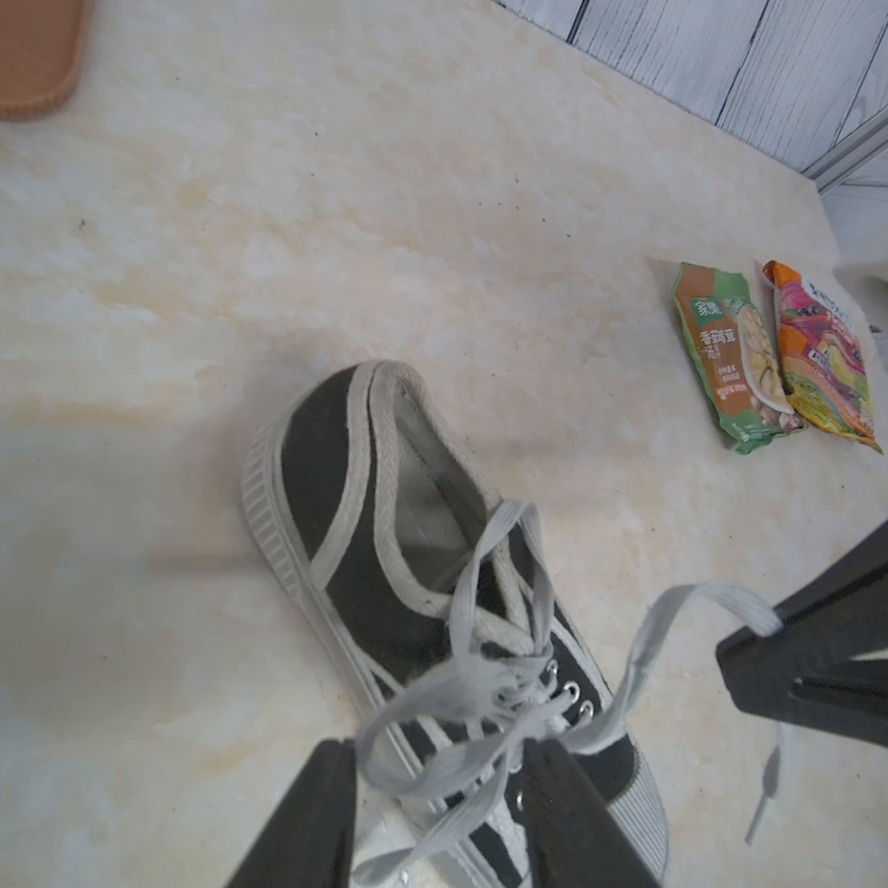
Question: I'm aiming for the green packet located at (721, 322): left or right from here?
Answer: Looks like right.

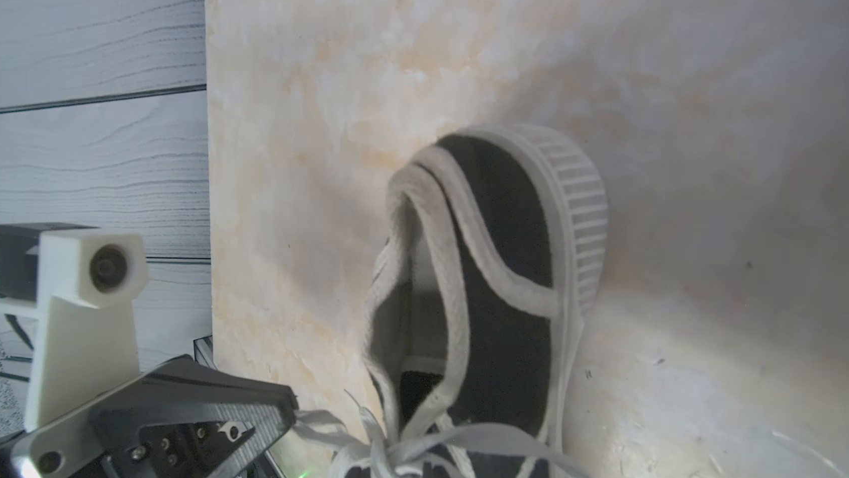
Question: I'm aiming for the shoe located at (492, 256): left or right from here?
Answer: Looks like right.

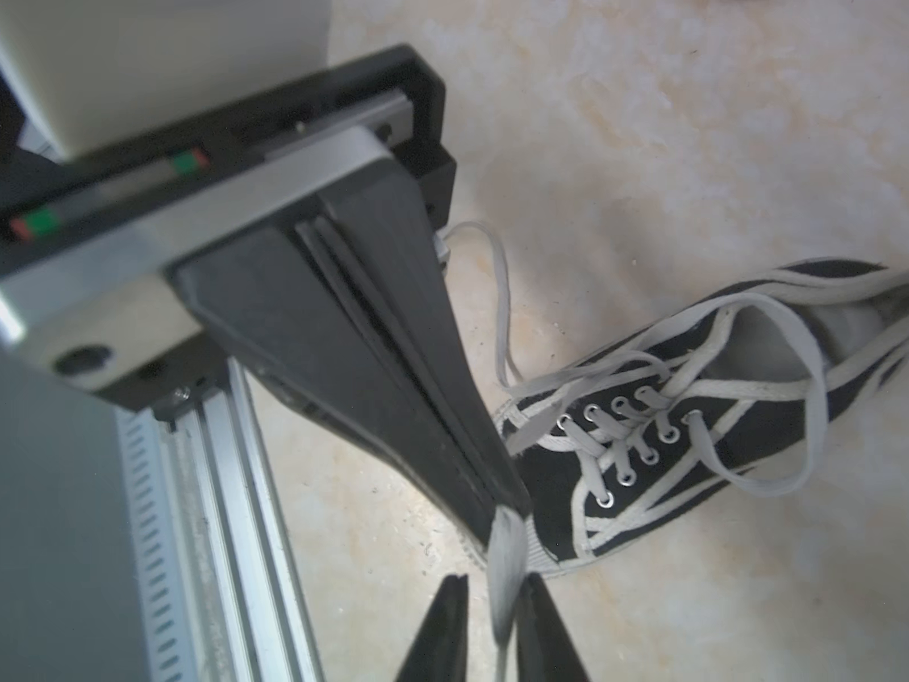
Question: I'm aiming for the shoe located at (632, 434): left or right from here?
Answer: Looks like right.

